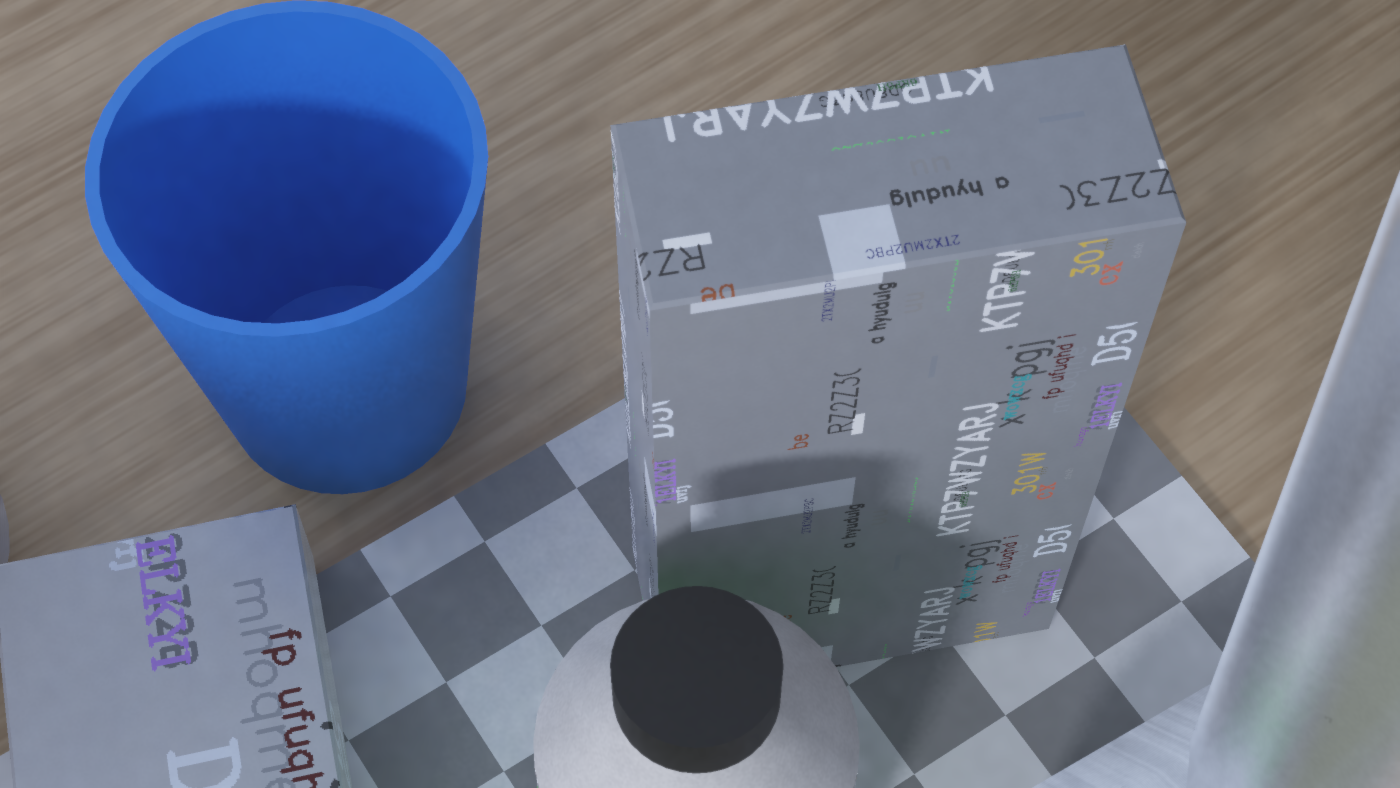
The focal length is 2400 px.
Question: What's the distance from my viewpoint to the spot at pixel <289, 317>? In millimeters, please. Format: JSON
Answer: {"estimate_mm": 590}

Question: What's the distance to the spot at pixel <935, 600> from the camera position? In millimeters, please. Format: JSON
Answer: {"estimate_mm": 524}

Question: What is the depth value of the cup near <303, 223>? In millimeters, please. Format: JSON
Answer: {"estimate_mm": 573}

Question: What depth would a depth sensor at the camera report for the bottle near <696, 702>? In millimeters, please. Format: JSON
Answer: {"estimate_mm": 411}

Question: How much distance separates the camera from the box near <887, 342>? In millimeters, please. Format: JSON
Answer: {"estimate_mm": 416}

